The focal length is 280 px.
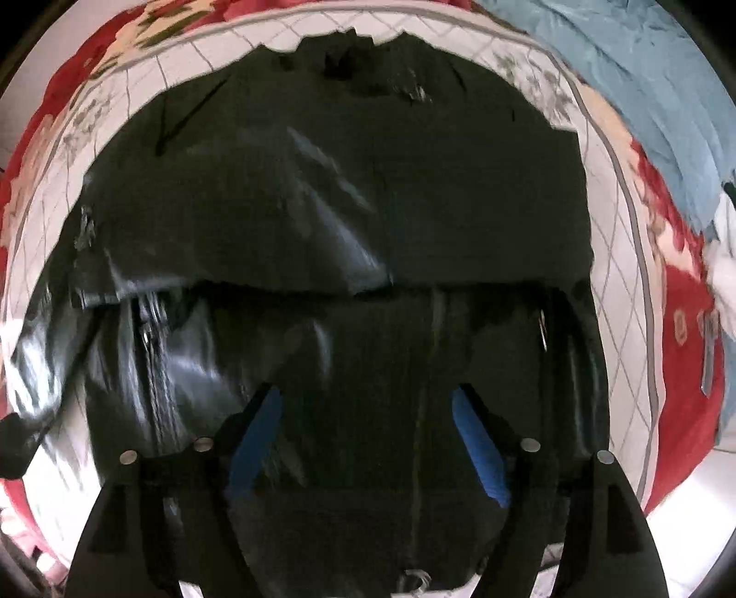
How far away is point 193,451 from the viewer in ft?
0.210

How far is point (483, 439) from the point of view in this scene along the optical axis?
7.9cm

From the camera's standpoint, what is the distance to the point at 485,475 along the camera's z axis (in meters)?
0.071

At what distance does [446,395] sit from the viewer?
0.505 ft
